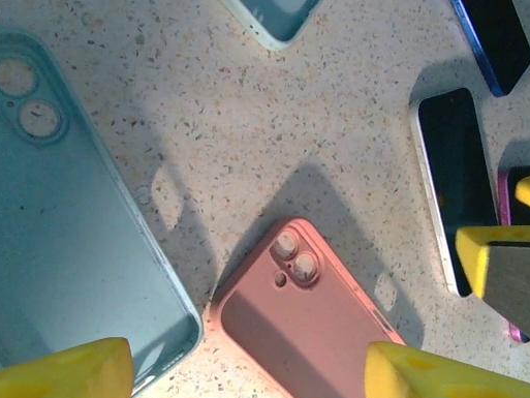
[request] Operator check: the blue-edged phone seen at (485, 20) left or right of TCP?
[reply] right
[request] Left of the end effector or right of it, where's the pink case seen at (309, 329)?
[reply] right
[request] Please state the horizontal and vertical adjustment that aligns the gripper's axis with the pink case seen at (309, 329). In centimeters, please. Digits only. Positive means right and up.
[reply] (3, -8)
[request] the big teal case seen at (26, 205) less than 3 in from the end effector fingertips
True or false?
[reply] false
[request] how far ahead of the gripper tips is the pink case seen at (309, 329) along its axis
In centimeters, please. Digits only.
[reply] 10
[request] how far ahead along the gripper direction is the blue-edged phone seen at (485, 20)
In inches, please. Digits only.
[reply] 12
